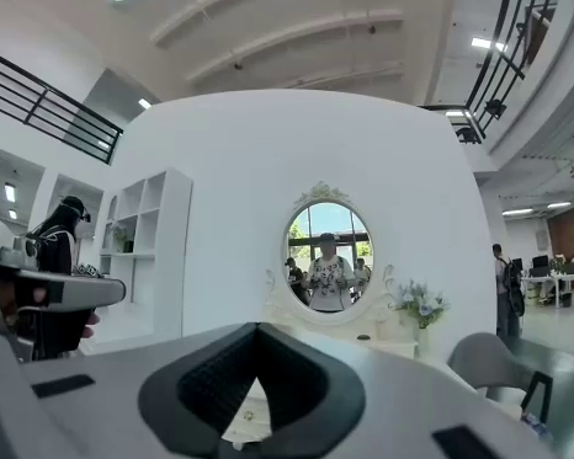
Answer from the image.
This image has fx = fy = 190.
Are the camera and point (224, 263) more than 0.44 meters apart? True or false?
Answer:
True
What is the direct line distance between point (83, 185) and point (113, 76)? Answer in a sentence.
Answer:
It's about 2.89 meters.
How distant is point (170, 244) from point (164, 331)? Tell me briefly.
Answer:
approx 0.62 meters
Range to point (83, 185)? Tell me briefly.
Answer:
1.90 meters from the camera.
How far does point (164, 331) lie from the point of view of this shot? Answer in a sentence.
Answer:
Its depth is about 0.99 meters.
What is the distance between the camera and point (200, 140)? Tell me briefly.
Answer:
Maybe 1.48 meters.
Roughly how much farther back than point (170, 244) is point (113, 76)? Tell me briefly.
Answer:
About 1.20 meters further away.
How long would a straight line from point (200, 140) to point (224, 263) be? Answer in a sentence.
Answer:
I get 1.17 meters.
